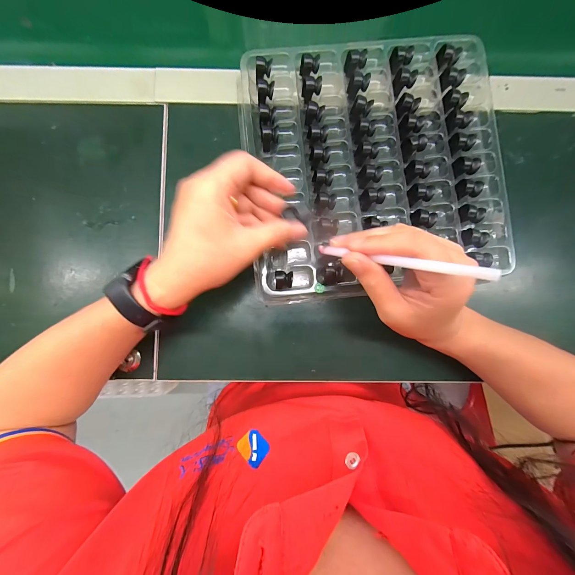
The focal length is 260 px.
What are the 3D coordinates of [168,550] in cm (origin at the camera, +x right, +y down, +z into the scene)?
(-6.3, 13.8, 13.7)

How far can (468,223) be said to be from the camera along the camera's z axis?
0.274 m

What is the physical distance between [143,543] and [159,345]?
0.161m

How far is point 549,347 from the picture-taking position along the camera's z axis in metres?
0.234

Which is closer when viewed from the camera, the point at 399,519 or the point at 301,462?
the point at 399,519

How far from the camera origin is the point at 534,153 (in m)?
0.296

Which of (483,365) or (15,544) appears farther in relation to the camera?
(483,365)

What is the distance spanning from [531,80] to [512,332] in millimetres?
291

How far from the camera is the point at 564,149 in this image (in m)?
0.298

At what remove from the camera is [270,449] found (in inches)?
8.30

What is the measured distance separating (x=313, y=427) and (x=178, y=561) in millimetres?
126

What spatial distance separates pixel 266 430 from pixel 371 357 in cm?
13.9

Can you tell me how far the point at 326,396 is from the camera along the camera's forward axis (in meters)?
0.269

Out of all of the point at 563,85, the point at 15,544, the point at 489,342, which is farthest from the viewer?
the point at 563,85

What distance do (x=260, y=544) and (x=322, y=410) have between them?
12.8cm

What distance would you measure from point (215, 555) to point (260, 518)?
25mm

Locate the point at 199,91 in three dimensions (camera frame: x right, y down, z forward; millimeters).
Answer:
(-100, -223, 297)

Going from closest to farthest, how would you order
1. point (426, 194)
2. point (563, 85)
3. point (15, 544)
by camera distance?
point (15, 544), point (426, 194), point (563, 85)

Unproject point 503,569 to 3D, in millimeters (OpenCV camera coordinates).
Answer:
(99, 129, 120)

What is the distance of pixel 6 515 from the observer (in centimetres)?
15.6

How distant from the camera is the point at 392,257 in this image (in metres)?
0.171

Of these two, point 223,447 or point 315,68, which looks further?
point 315,68

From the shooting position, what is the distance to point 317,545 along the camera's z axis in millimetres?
140
